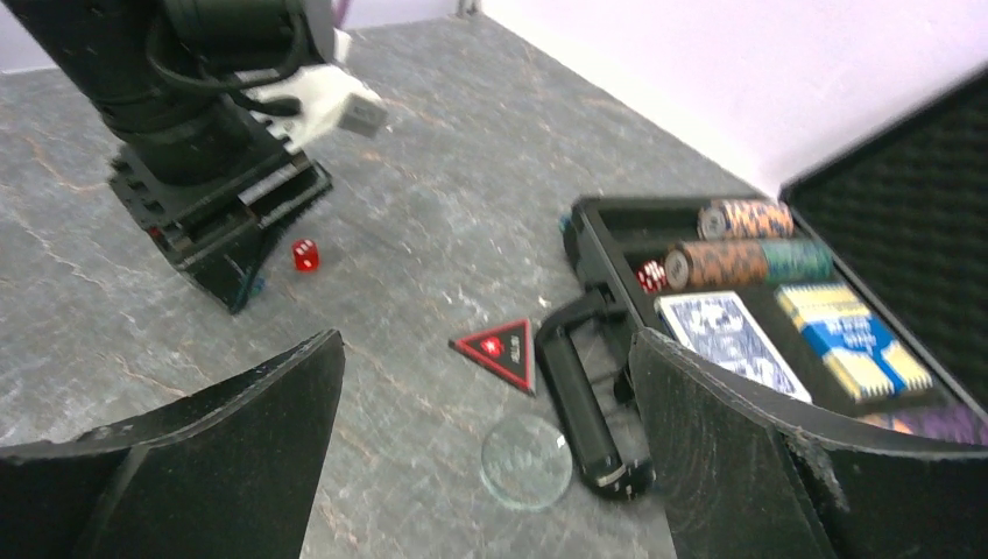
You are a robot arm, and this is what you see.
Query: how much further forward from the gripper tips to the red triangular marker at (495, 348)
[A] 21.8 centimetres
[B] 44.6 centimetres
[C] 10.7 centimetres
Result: C
